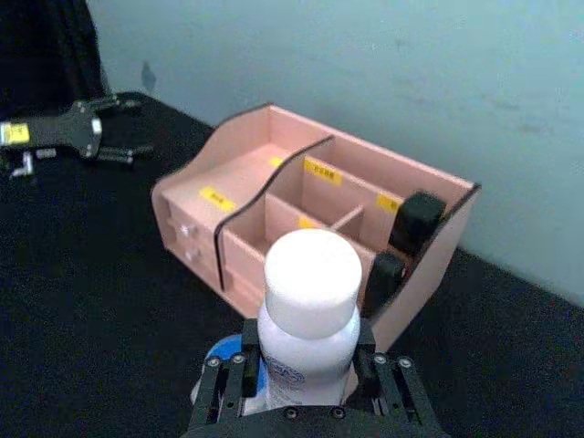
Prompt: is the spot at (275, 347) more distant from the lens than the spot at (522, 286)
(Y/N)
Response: N.

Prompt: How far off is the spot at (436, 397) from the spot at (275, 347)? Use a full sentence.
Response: Taking depth into account, the spot at (275, 347) and the spot at (436, 397) are 24.9 cm apart.

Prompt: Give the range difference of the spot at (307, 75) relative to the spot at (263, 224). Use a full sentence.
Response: The distance from the camera to the spot at (307, 75) exceeds that to the spot at (263, 224) by 13.7 cm.

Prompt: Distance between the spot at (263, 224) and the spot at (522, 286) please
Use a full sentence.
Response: The Euclidean distance from the spot at (263, 224) to the spot at (522, 286) measures 30.8 cm.

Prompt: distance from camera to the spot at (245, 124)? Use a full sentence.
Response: Seen from the camera, the spot at (245, 124) lies at a depth of 45.1 cm.

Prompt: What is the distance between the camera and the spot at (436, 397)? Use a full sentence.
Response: Relative to the camera, the spot at (436, 397) sits at a depth of 31.2 cm.

